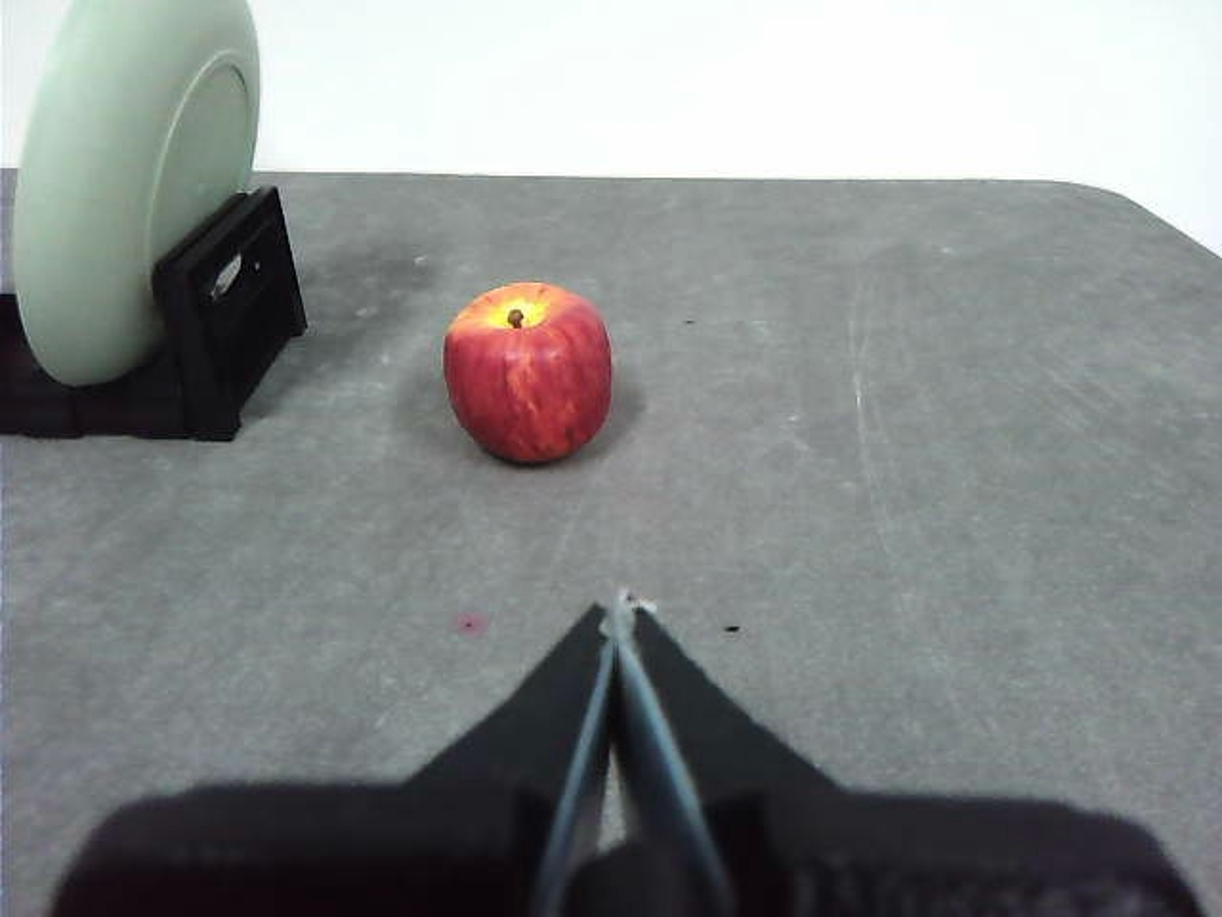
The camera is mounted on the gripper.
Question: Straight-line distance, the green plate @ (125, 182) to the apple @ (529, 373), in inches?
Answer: about 6.2 inches

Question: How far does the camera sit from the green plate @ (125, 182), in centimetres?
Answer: about 31.0 centimetres

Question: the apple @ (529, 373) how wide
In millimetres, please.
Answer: about 68 millimetres

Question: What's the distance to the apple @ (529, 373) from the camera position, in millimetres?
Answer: about 334 millimetres

